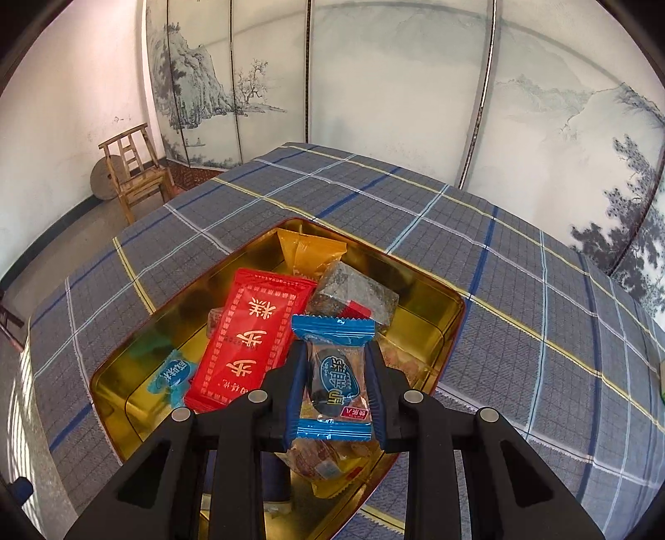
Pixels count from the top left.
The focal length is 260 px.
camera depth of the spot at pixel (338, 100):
0.593 m
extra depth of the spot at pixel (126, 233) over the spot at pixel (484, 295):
0.058 m
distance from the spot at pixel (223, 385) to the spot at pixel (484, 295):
0.259 m
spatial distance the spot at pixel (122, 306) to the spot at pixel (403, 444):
0.294 m
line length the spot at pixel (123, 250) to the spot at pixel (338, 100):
0.649 m
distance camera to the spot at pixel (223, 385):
0.133 m
